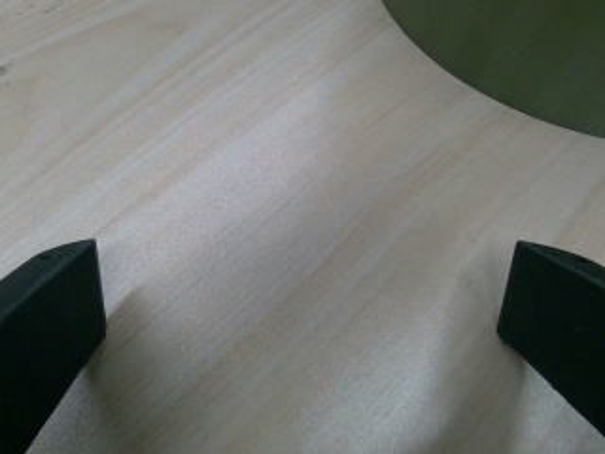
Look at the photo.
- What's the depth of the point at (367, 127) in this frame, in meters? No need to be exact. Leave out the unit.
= 0.13
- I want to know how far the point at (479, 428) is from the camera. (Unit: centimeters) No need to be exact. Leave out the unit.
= 9
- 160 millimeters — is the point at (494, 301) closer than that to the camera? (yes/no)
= Yes.
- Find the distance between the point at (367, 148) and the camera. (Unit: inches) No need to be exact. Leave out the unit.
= 5
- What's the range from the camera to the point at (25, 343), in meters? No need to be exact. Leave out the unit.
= 0.06
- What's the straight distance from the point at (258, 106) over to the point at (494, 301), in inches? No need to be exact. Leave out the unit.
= 3
